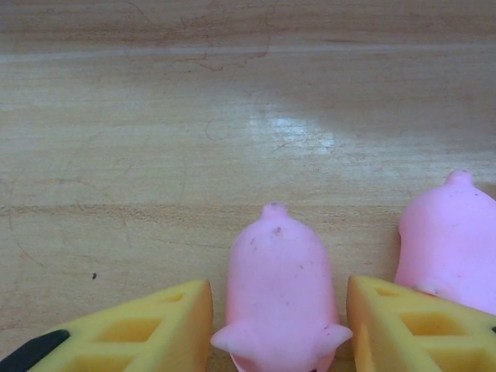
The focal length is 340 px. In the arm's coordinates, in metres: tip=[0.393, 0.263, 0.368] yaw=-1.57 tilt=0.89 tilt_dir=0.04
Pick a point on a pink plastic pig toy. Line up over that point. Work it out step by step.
Pink plastic pig toy: pixel (458, 246)
Going straight down, the gripper lands at: (279, 293)
Gap right in the picture ≈ 0.046 m
Gap up in the picture ≈ 0.009 m
Picture right, in the arm's axes = (cos(yaw), sin(yaw)) = (cos(-1.57), sin(-1.57)) = (0.001, -1.000)
Picture up, in the arm's axes = (-sin(yaw), cos(yaw)) = (1.000, 0.001)
Move = gap right · picture right + gap up · picture up = 0.046 · (0.001, -1.000) + 0.009 · (1.000, 0.001) = (0.009, -0.046) m
New position = tip + move = (0.393, 0.263) + (0.009, -0.046) = (0.402, 0.217) m
Distance to move = √(0.009² + (-0.046)²) = 0.047 m
Lined up already (within 0.02 m)? 0.047 ≥ 0.02, so no
